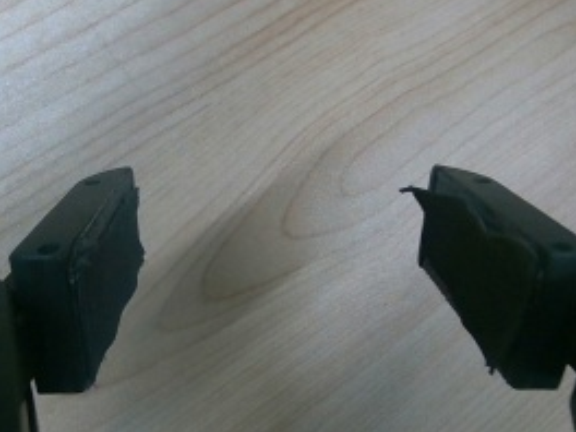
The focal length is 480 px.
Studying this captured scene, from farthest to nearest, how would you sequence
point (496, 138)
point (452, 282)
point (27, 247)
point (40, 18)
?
point (496, 138), point (40, 18), point (452, 282), point (27, 247)

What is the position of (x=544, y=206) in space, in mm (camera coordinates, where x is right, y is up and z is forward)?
(83, 3, 162)

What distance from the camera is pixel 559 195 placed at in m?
0.163

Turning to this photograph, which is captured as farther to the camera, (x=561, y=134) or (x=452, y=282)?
(x=561, y=134)

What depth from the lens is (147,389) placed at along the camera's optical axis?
131mm

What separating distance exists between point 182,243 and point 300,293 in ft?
0.124

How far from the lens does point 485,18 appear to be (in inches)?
6.37

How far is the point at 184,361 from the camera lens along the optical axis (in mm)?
134

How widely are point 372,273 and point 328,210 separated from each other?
0.077 feet

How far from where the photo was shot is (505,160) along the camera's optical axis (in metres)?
0.160

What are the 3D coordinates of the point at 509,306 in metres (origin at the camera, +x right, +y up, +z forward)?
(0.035, -0.014, 0.078)

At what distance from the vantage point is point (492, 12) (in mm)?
163

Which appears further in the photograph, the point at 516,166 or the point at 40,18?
the point at 516,166

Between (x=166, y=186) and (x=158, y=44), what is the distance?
4.3cm

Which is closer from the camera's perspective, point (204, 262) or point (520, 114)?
point (204, 262)

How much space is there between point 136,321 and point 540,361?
0.325 feet

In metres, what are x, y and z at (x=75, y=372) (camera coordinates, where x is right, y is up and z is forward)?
(-0.034, -0.025, 0.074)

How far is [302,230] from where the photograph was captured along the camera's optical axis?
0.144 m

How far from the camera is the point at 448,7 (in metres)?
0.159

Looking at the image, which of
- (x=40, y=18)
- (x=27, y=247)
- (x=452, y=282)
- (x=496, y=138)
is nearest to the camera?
(x=27, y=247)

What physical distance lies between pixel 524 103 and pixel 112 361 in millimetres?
153

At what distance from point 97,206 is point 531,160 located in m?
0.139

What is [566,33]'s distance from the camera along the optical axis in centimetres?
16.8
